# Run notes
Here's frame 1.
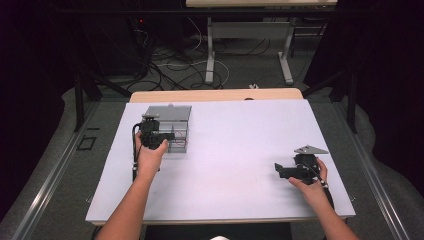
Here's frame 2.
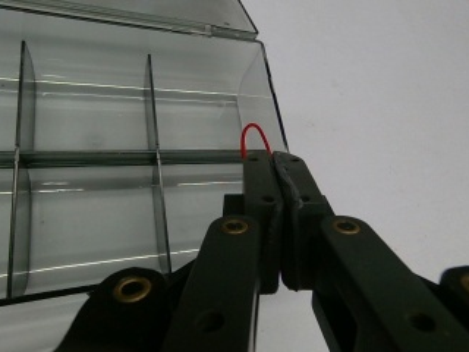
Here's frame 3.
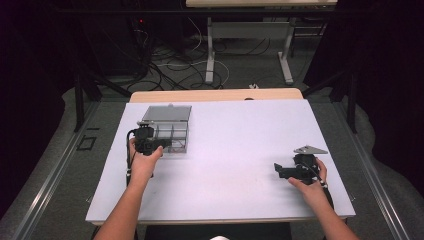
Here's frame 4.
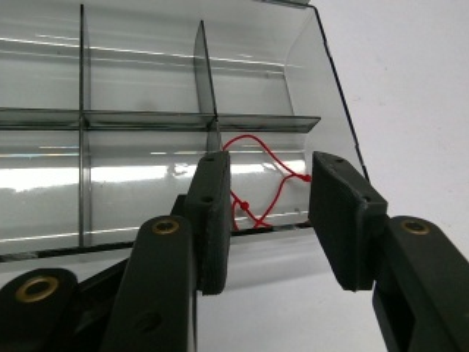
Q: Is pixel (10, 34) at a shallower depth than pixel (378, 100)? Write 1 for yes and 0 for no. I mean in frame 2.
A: 1
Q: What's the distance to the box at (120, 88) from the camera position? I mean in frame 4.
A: 7.0in.
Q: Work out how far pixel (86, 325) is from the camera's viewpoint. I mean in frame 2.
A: 2.1in.
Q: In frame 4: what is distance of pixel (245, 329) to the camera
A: 5.9in.
